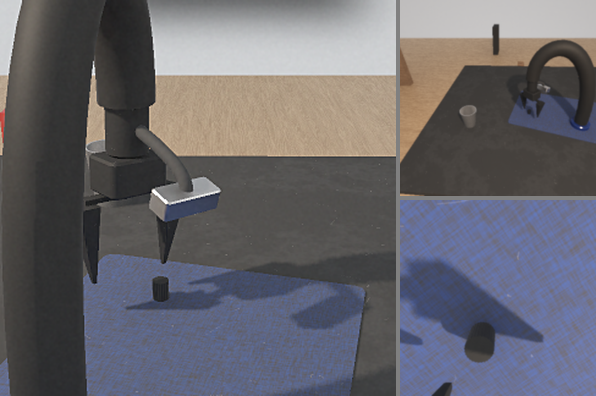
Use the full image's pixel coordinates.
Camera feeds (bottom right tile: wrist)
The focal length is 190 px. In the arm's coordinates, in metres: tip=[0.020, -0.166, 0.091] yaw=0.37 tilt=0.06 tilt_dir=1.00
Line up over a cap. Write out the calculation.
Cap: pixel (480, 342)
Going straight down, the gripper lands at: (519, 356)
Offset right in the picture ≈ -0.028 m
Offset up in the picture ≈ 0.024 m
Picture right, in the arm's axes = (cos(yaw), sin(yaw)) = (cos(0.37), sin(0.37)) = (0.932, 0.362)
Picture up, in the arm's axes = (-sin(yaw), cos(yaw)) = (-0.362, 0.932)
Move = offset right · picture right + offset up · picture up = -0.028 · (0.932, 0.362) + 0.024 · (-0.362, 0.932) = (-0.035, 0.012) m
Goal = tip + move = (0.020, -0.166) + (-0.035, 0.012) = (-0.015, -0.154) m
Length of the move = √((-0.035)² + 0.012²) = 0.037 m
Lined up before moving (within 0.02 m)? 0.037 ≥ 0.02, so no
